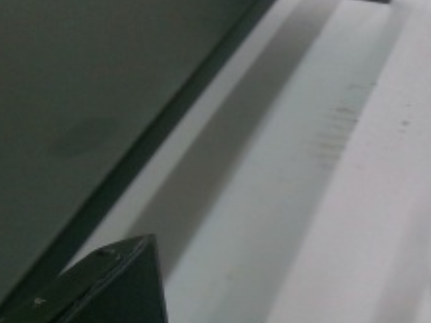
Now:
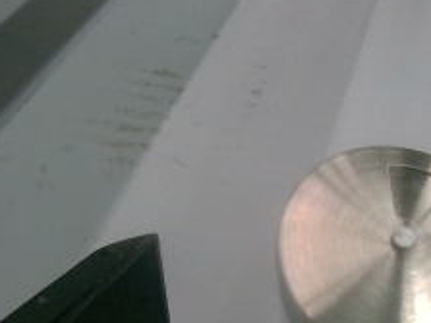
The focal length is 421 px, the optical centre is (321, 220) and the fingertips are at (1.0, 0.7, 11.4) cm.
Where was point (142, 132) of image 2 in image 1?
[335, 148]
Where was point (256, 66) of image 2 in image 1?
[403, 105]
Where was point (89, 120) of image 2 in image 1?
[302, 141]
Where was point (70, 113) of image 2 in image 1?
[287, 135]
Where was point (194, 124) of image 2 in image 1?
[367, 143]
